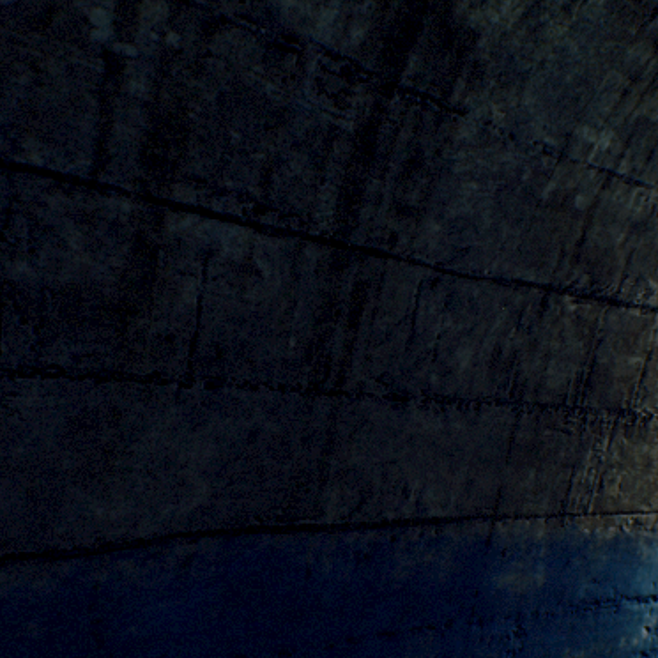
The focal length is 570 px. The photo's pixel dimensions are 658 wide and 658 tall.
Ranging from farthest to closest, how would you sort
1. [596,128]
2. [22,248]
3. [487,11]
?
[596,128] > [487,11] > [22,248]

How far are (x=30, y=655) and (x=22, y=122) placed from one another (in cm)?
95

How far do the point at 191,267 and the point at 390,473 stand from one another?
0.72 metres

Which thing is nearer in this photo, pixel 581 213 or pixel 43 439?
pixel 43 439

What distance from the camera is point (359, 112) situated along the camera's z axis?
119 cm

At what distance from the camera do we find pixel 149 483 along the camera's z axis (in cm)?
112

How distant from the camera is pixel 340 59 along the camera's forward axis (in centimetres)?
112

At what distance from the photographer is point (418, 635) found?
1.54m

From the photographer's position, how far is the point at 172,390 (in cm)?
112

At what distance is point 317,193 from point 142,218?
14.3 inches

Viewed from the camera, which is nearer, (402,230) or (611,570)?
(402,230)

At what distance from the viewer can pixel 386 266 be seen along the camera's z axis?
1.33 m

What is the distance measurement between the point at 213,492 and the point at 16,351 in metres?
0.49

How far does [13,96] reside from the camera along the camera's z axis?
894mm

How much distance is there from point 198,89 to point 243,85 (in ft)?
0.27

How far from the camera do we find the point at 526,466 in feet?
5.38

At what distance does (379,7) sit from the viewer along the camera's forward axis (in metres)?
1.10

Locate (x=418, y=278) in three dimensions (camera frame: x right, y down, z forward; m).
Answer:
(0.22, -0.11, 1.38)

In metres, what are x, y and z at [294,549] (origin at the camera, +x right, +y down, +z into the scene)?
(-0.08, 0.54, 1.32)

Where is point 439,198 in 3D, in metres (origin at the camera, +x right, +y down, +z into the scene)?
(0.26, -0.29, 1.34)

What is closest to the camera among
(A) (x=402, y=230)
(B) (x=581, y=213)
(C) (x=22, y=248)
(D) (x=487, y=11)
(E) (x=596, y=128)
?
(C) (x=22, y=248)

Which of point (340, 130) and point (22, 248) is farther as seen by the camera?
point (340, 130)

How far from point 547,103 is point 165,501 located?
122cm
